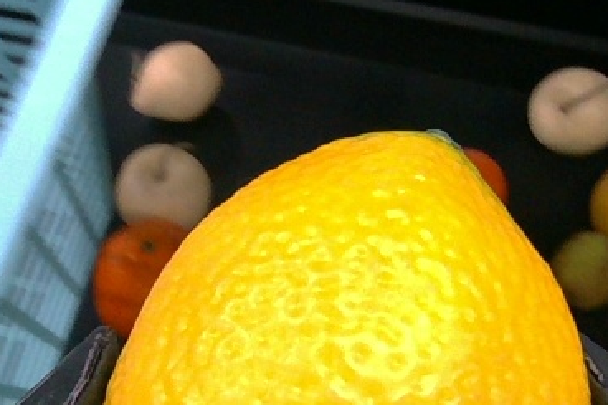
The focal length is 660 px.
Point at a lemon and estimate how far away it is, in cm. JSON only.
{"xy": [339, 364], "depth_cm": 6.5}
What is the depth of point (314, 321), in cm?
6.7
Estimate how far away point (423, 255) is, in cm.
7.1
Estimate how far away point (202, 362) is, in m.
0.07
